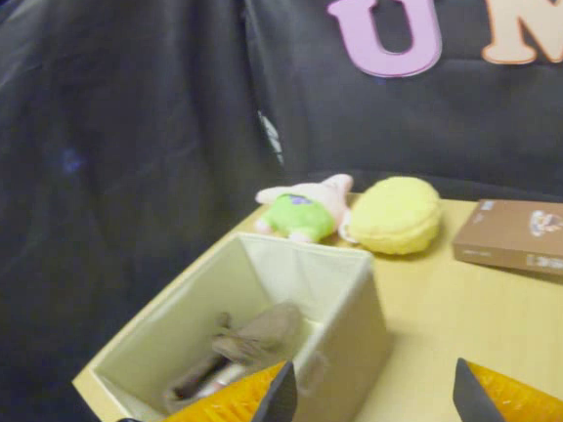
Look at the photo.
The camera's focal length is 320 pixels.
### Distance from camera to the flat brown book near (537, 238): does it exceed 200 mm? (Y/N)
Y.

### How much distance separates the camera from the brownish-grey soft shoe near (243, 346)? A rough figure will do.
357 mm.

### Less than 120 mm between the lens and the cream fabric storage box near (341, 326)? (Y/N)
N.

### What's the distance to the surface at (403, 45) from the camera position? A rough figure will do.
699 mm.

### how far the flat brown book near (537, 238) from the pale wooden tabletop near (527, 351)
A rough figure will do.
207 mm.

### Taking the surface at (346, 299) as the reference, how far behind it is the surface at (206, 137) in depth? A rough figure will do.
688 mm.

### Checking: how far is the round yellow cushion near (398, 216) from my camera right now? A rough figure will do.
492 mm.

